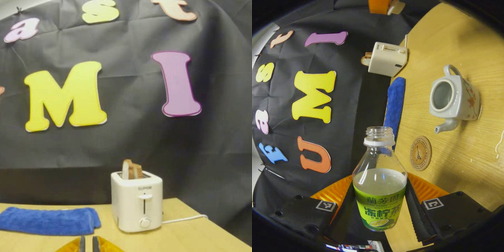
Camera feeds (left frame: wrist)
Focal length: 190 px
**The toaster located at <136, 202> — depth, in cm? Answer in a sentence.**
The toaster located at <136, 202> lies at roughly 44.8 centimetres from the camera.

**How far is the blue cloth located at <44, 220> from me, looking through this camera, in cm? Answer in a sentence.**
The distance between the lens and the blue cloth located at <44, 220> is 50.1 centimetres.

**Depth check: is pixel <55, 215> in front of pixel <236, 135> from the camera's point of view?**
yes

**How far away from the viewer does pixel <139, 151> sit, in cm? Answer in a sentence.**
From the lens, pixel <139, 151> is about 71.5 centimetres away.

**Give the depth of pixel <19, 72> relative to the camera. Answer in cm. Answer in a sentence.**
From the lens, pixel <19, 72> is about 80.3 centimetres away.

**How far does the camera sit from pixel <119, 75>, in cm? Answer in a sentence.**
Relative to the camera, pixel <119, 75> sits at a depth of 75.9 centimetres.

**What's the distance from my viewpoint to pixel <236, 108>, in cm? Answer in a sentence.**
Seen from the camera, pixel <236, 108> lies at a depth of 67.1 centimetres.

**What's the range from the camera to pixel <152, 92>, in cm? Answer in a sentence.**
The distance from the camera to pixel <152, 92> is 72.7 centimetres.

